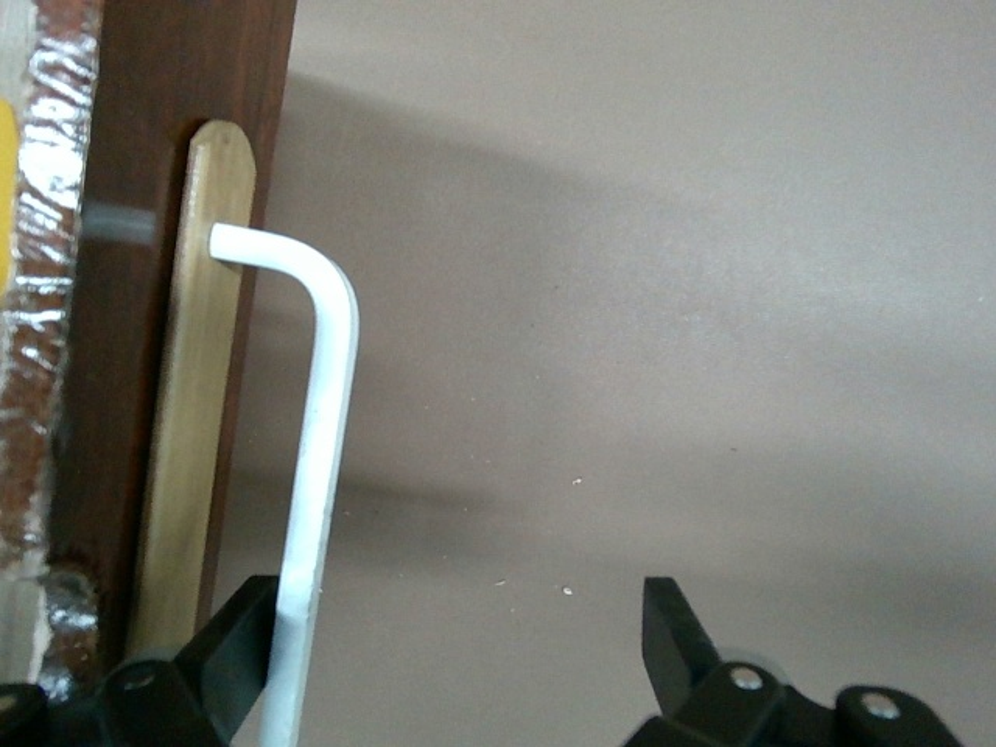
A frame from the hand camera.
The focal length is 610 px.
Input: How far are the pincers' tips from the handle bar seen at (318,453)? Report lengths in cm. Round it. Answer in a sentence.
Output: Distance is 7 cm.
